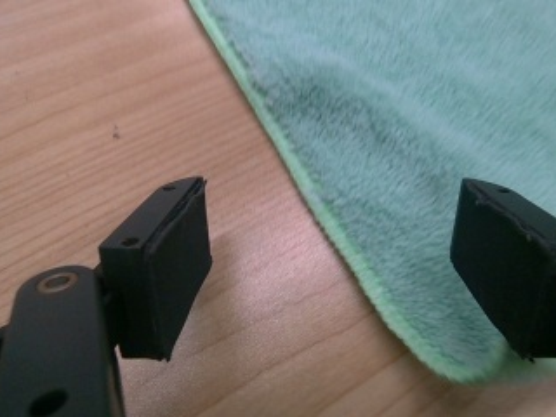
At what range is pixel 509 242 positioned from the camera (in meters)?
0.074

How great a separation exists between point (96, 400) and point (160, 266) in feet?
0.091

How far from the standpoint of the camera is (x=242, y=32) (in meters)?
0.153

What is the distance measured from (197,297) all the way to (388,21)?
0.130 meters

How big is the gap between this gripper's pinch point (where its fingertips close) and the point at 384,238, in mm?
26

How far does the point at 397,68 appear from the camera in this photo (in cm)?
14.2

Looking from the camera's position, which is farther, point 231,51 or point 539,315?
point 231,51

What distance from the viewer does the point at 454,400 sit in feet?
0.319

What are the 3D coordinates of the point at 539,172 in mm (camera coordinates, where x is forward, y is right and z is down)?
(122, 90, -12)

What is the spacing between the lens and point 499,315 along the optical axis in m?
0.077

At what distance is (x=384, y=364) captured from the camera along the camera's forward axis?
102mm

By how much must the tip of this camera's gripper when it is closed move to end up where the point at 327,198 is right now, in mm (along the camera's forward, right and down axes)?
(15, 3, 1)

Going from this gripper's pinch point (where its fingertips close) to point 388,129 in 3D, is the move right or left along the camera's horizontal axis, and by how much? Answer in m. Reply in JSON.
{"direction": "right", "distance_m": 0.026}

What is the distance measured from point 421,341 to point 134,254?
0.080 metres

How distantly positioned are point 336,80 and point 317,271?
7.4cm

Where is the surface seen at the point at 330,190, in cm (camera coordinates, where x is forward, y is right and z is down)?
(12.3, 1.8, -0.6)

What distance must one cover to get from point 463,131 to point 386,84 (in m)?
0.033

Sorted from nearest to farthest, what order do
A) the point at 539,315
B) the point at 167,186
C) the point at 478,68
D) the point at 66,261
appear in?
the point at 539,315 < the point at 167,186 < the point at 66,261 < the point at 478,68

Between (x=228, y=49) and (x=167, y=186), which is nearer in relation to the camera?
(x=167, y=186)

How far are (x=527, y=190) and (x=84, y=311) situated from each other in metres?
0.129

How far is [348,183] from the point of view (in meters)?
0.124

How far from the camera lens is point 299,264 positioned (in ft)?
0.375

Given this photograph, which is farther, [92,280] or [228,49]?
[228,49]

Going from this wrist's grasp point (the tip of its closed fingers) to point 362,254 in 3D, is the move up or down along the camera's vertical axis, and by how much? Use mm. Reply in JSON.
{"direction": "down", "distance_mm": 19}

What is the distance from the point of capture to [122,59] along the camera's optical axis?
15.0 centimetres

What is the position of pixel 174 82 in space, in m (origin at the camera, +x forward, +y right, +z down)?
(0.144, -0.038, -0.047)

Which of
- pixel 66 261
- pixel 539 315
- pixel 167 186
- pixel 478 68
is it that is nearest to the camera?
pixel 539 315
